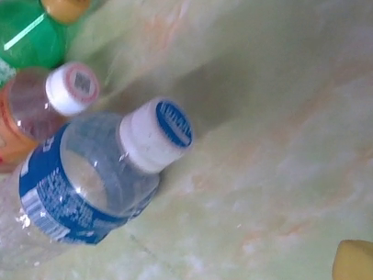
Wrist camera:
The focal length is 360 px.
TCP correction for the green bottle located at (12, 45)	9.6 centimeters to the left, then 1.7 centimeters up
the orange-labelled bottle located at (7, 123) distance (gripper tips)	16.7 centimeters
